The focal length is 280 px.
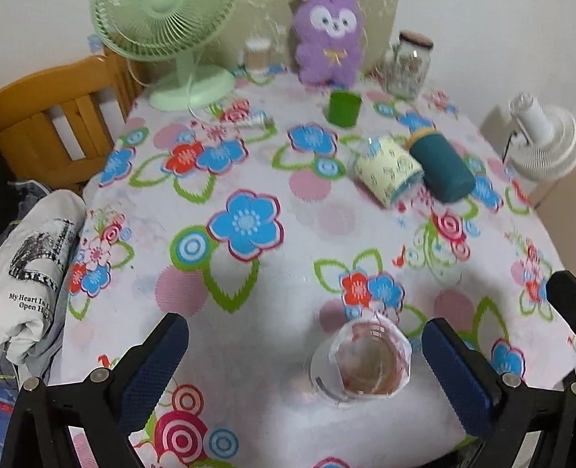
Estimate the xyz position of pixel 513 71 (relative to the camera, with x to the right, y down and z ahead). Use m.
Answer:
(0.696, -0.517, 0.562)

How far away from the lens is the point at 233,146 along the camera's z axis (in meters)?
0.389

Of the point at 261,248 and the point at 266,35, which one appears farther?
the point at 266,35

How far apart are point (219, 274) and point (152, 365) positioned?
204mm

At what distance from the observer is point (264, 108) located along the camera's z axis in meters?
0.451

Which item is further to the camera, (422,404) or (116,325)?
(116,325)

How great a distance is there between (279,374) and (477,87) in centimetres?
90.2

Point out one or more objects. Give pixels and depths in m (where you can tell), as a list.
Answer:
- pale yellow cup [388,171]: 0.300 m
- green fan [166,10]: 0.260 m
- purple plush [330,35]: 0.432 m
- flowered tablecloth [254,282]: 0.278 m
- wooden chair [48,121]
- green cup [344,108]: 0.399 m

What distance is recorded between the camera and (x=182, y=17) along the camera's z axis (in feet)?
0.930

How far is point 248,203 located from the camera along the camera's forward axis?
1.090ft

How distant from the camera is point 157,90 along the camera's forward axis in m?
0.455

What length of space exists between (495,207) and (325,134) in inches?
11.68

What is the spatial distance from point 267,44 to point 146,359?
587mm

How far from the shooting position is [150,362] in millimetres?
77

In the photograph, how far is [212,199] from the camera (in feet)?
1.093

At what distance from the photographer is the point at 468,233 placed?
1.065 ft

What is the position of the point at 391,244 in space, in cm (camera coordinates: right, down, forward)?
(11.9, 1.2, 31.0)
